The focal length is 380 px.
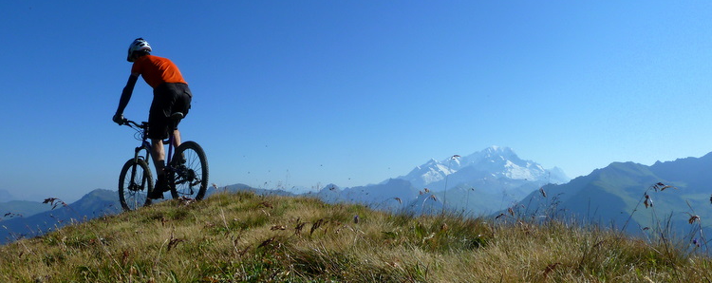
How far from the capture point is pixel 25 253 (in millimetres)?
3715

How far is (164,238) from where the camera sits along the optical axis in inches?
139

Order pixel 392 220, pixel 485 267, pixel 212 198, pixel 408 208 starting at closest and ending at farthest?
pixel 485 267 < pixel 392 220 < pixel 408 208 < pixel 212 198

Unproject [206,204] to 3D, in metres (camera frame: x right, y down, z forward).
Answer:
(-2.55, 1.08, 6.42)

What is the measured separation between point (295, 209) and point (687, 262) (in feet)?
14.3

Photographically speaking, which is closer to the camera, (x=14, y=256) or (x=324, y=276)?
(x=324, y=276)

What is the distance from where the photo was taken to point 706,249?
9.33 ft

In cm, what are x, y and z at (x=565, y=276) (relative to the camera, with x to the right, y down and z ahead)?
(116, 75, 214)

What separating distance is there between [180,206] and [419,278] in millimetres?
5076

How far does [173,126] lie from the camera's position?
6617mm

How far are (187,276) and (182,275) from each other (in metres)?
0.06

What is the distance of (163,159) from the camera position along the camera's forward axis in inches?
263

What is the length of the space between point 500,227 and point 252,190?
18.0ft

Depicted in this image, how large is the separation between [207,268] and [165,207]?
4.61 m

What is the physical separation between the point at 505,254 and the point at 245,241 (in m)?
2.06

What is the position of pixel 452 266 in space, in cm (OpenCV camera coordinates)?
(57, 75, 229)

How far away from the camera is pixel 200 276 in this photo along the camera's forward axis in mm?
2320

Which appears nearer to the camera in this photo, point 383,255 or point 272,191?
point 383,255

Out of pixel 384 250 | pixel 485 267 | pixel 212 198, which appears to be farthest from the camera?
pixel 212 198

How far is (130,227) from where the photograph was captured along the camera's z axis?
17.0 feet

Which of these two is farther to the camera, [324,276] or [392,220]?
[392,220]

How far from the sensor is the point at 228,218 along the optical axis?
466 centimetres

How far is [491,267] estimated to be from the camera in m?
2.10
